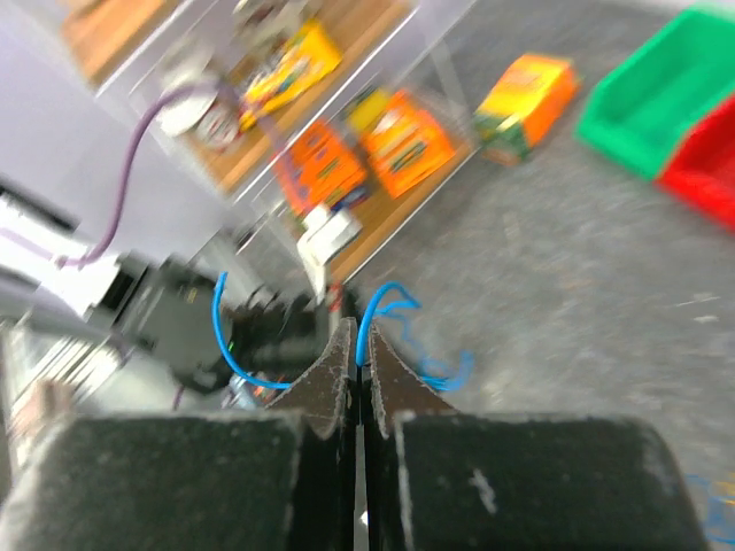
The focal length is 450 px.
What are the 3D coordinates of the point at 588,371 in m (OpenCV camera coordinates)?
(0.245, 0.105, 0.490)

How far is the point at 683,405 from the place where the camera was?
43.9 centimetres

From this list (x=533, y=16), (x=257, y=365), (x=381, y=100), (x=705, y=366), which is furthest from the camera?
(x=533, y=16)

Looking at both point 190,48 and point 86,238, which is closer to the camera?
point 190,48

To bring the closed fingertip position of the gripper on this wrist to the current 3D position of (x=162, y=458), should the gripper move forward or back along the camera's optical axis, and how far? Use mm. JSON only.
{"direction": "back", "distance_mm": 117}

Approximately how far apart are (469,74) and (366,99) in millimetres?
198

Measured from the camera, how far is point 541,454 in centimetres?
3.2

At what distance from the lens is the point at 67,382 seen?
2.841ft

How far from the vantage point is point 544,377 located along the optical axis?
1.662 feet

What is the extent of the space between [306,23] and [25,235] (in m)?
0.36

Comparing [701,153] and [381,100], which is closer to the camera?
[701,153]

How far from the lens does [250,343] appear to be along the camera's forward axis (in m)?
0.37

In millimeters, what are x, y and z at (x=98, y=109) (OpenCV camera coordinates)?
(-376, -234, 625)

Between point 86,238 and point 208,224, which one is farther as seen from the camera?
point 208,224

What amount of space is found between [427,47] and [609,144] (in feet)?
1.37

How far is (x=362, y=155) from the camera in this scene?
2.215 ft

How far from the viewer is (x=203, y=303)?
0.32 metres

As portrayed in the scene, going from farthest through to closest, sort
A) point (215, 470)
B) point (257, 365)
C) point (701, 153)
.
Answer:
1. point (701, 153)
2. point (257, 365)
3. point (215, 470)

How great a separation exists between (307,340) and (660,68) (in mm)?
574

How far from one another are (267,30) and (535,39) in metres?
0.46

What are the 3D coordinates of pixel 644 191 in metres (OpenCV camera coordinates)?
(0.341, -0.104, 0.543)

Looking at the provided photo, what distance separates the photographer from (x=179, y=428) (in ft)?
0.11

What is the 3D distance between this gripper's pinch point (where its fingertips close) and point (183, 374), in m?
0.20

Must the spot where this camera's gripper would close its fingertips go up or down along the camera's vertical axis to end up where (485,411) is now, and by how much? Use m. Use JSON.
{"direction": "down", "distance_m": 0.139}

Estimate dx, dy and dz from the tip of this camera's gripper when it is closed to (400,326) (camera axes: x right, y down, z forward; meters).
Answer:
(0.050, 0.050, 0.465)

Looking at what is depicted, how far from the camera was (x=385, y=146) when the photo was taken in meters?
0.64

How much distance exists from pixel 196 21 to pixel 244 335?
280 mm
